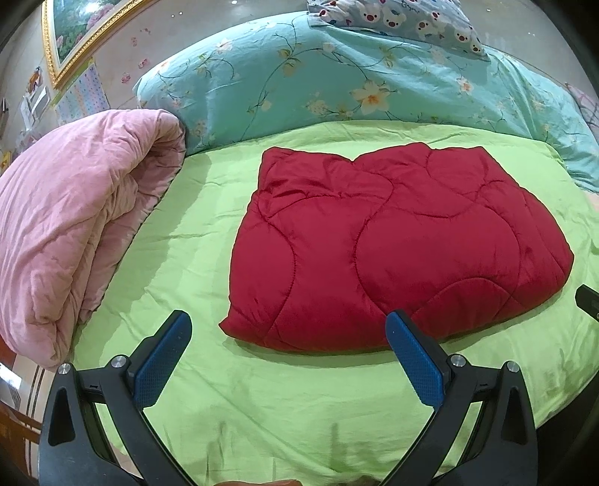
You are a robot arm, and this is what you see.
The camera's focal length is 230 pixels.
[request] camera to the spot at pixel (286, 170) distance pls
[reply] Approx. 33.5 cm.
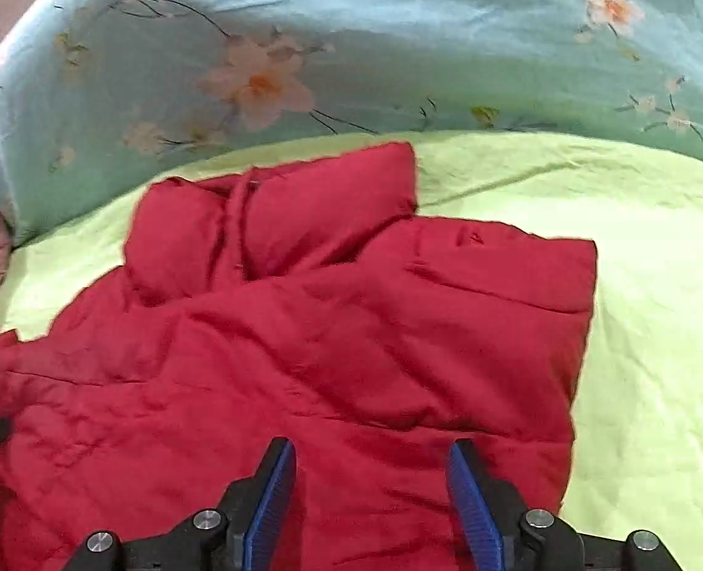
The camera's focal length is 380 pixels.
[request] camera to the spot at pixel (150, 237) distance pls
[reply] Approx. 30.1 cm.
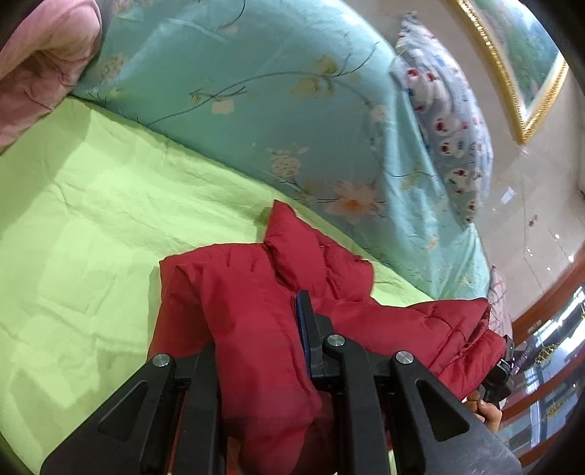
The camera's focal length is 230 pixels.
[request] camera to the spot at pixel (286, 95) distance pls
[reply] Approx. 27.3 cm.
